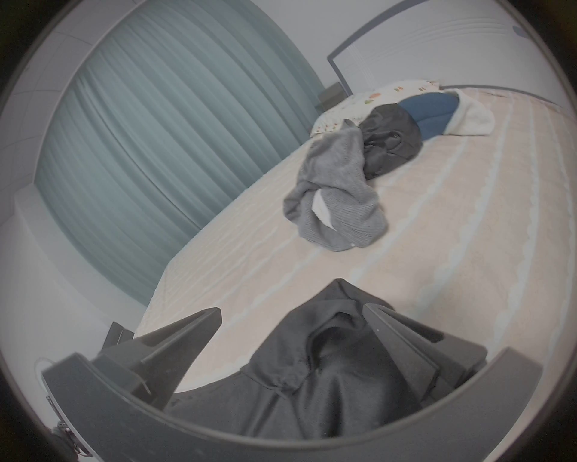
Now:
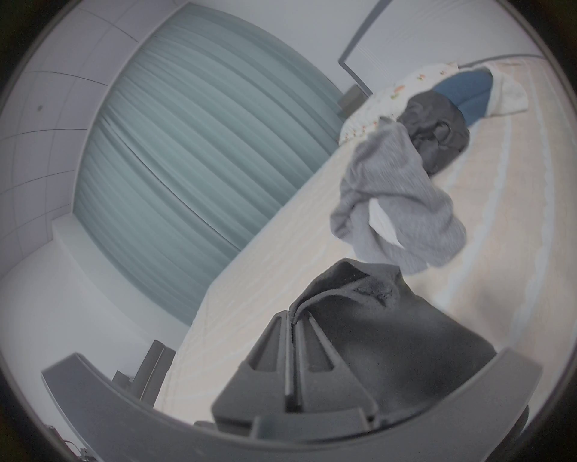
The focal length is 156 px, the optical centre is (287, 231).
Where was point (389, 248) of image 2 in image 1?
[325, 230]
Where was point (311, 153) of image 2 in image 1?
[282, 141]
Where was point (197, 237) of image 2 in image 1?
[158, 213]
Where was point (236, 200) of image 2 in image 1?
[202, 177]
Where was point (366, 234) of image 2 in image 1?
[307, 216]
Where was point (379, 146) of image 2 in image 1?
[330, 146]
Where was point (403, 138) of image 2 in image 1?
[353, 142]
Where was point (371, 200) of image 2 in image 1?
[318, 190]
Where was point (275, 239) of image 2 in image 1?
[235, 219]
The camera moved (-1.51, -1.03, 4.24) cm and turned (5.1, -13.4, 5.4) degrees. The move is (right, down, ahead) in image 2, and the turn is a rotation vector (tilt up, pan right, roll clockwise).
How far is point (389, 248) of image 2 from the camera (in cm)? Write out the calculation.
Match in image 1: (325, 230)
Lens distortion: too large to triangulate
Depth ≈ 16.6 cm
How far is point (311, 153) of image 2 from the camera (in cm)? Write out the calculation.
Match in image 1: (282, 141)
Lens distortion: too large to triangulate
Depth ≈ 122.4 cm
